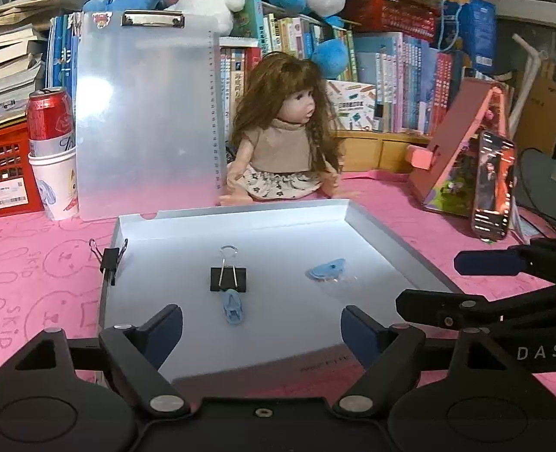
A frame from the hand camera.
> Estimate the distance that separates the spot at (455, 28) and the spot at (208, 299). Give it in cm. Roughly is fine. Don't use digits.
Eighty-five centimetres
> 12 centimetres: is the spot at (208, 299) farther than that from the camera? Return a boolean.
True
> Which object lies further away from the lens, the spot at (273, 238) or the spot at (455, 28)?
The spot at (455, 28)
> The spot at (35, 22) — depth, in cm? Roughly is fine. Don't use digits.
Thirty centimetres
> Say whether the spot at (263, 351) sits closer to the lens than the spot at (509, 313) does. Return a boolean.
False
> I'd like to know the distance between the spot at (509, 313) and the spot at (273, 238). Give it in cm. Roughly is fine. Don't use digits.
Twenty-nine centimetres
